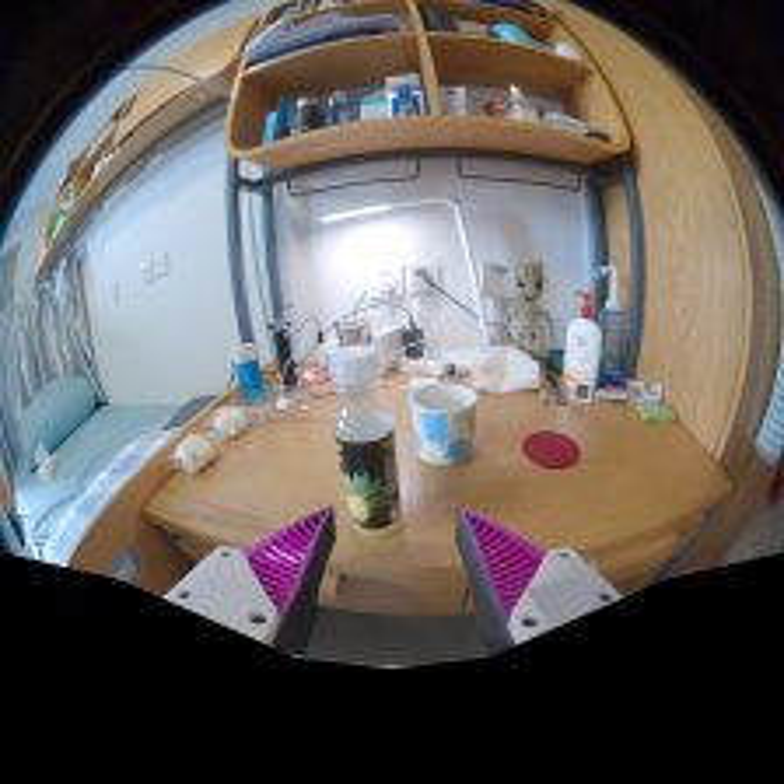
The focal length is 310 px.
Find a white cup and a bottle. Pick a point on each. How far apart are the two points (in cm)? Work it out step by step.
White cup: at (442, 414), depth ~ 35.2 cm
Bottle: at (362, 425), depth ~ 23.1 cm
Gap across the image ~ 8.1 cm
Depth gap = 35.2 - 23.1 = 12.1 cm
Total distance = sqrt(gap across the image**2 + depth gap**2) = sqrt(8.1**2 + 12.1**2) = 14.6 cm
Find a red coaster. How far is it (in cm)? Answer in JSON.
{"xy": [547, 449], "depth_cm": 40.6}
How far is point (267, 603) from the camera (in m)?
0.064
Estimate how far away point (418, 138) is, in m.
0.436
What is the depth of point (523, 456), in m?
0.403
